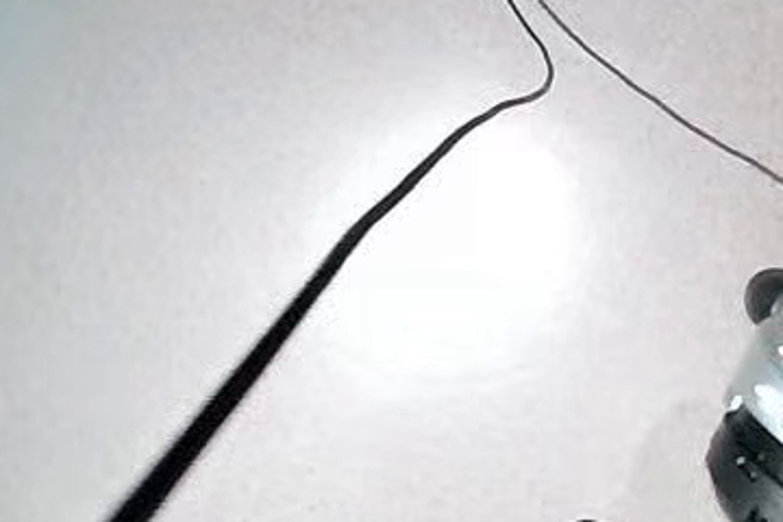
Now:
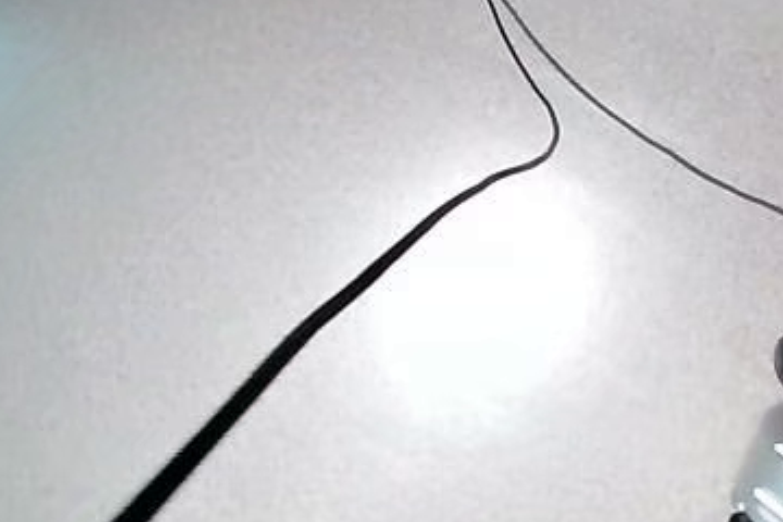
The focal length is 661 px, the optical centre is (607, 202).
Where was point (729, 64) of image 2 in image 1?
[715, 16]
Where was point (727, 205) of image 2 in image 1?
[707, 152]
